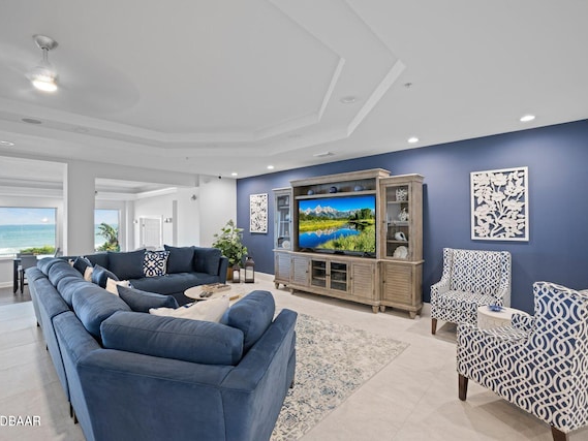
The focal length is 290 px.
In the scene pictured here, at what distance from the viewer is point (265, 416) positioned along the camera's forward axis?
1490 mm

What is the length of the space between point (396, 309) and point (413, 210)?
1.56 m

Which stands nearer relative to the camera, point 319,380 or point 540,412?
point 540,412

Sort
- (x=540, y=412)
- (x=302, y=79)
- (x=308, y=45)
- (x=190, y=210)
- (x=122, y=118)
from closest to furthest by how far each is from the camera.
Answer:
(x=540, y=412) < (x=308, y=45) < (x=302, y=79) < (x=122, y=118) < (x=190, y=210)

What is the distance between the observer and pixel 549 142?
3504 millimetres

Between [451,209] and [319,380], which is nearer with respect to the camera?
[319,380]

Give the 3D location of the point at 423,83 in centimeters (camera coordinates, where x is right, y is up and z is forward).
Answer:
(109, 116, 248)

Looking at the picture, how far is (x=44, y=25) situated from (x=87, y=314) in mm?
2005

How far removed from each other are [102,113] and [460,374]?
185 inches

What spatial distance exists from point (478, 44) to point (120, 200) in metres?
10.8

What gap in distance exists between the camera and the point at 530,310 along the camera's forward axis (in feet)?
11.9

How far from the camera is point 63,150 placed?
441cm

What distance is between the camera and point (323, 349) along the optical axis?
3099mm

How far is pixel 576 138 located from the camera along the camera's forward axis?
3.35 m

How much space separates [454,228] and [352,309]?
190cm

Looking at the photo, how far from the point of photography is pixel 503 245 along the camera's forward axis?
12.5 ft

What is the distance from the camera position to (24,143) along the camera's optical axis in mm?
4024

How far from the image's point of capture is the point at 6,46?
2.23 m

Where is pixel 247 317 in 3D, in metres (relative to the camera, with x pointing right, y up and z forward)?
(-0.25, -0.52, 1.57)

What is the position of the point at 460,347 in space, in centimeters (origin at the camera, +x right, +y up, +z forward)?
(129, -99, 229)

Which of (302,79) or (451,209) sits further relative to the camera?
(451,209)

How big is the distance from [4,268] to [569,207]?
10.8 m

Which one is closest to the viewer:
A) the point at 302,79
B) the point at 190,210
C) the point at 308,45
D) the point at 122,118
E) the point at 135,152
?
the point at 308,45
